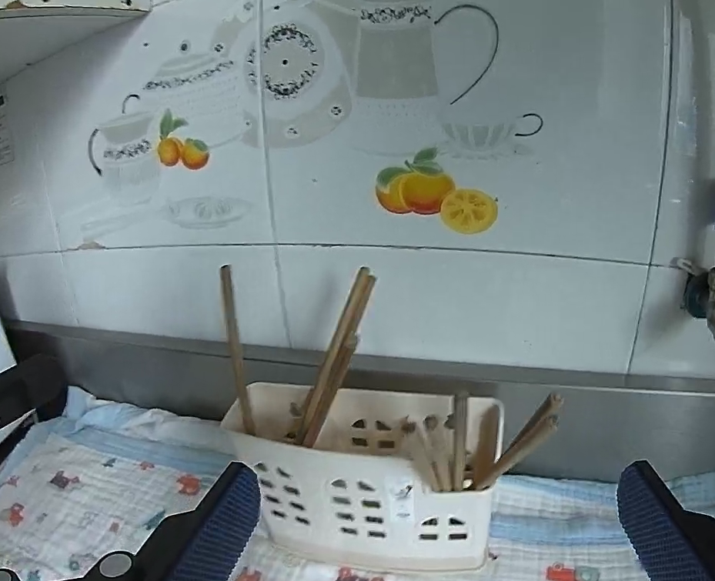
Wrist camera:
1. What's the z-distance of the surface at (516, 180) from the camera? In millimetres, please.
About 349 mm
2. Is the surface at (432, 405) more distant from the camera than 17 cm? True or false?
True
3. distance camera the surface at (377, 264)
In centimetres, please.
About 41.3 cm
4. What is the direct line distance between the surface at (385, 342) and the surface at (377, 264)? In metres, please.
About 0.077 m
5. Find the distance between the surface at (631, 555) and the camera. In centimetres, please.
About 30.9 cm
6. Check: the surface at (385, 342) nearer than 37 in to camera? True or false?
True
